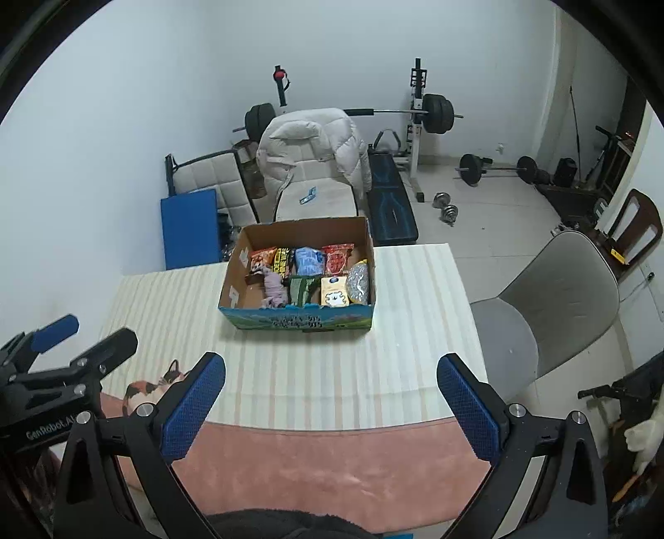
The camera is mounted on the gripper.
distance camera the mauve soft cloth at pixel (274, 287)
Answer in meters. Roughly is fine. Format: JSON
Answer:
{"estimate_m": 0.6}
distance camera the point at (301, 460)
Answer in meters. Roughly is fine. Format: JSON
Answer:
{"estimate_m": 0.4}
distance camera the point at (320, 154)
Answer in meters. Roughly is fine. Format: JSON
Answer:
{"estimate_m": 1.3}
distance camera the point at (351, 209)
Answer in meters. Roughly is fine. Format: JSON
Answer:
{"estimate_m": 1.2}
